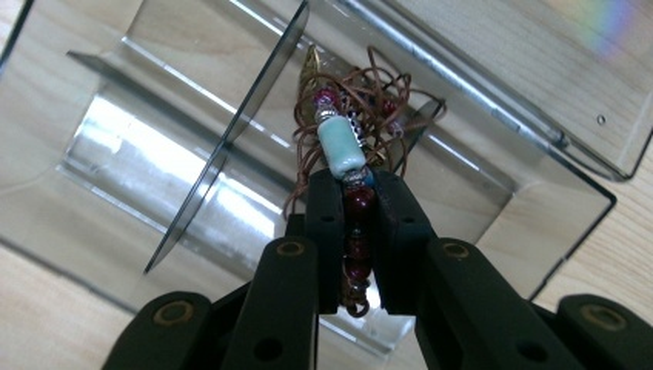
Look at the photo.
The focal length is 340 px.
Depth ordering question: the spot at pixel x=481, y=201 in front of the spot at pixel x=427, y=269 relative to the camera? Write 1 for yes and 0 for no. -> 0
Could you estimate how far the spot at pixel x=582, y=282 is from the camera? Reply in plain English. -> The depth of the spot at pixel x=582, y=282 is 16.3 centimetres.
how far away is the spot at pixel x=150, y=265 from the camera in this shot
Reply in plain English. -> The depth of the spot at pixel x=150, y=265 is 15.5 centimetres.
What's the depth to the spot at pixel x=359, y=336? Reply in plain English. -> As far as I can tell, the spot at pixel x=359, y=336 is 16.8 centimetres from the camera.
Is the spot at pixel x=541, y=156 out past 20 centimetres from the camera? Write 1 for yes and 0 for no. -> 0
